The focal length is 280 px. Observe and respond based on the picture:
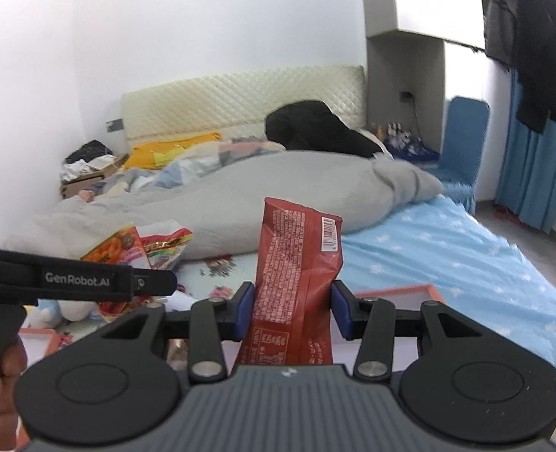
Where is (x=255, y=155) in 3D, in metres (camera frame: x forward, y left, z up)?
(1.047, 0.088, 0.265)

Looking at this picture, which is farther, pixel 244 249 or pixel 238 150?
pixel 238 150

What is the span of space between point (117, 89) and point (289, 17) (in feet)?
4.69

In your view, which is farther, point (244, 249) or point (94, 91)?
point (94, 91)

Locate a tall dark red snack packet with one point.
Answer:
[294, 285]

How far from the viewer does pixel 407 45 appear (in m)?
1.60

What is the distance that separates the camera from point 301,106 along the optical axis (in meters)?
1.24

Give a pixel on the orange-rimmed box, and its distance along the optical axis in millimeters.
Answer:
(404, 292), 412 millimeters

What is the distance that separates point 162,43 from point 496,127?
8.585ft

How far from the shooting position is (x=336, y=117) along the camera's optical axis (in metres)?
1.18

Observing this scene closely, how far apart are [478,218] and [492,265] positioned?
5.366 feet

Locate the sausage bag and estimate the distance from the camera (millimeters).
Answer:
[138,247], 187 millimeters

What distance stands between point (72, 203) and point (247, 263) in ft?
2.83

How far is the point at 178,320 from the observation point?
0.09m

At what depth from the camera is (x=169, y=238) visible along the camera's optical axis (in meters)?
0.21

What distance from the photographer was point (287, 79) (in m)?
1.79

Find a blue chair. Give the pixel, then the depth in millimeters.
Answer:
(463, 141), 1422 millimeters

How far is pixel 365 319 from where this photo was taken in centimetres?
9.4

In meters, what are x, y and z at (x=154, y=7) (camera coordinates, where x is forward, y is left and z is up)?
(1.507, 0.966, 1.646)

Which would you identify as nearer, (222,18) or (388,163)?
(388,163)

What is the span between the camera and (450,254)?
25.24 inches
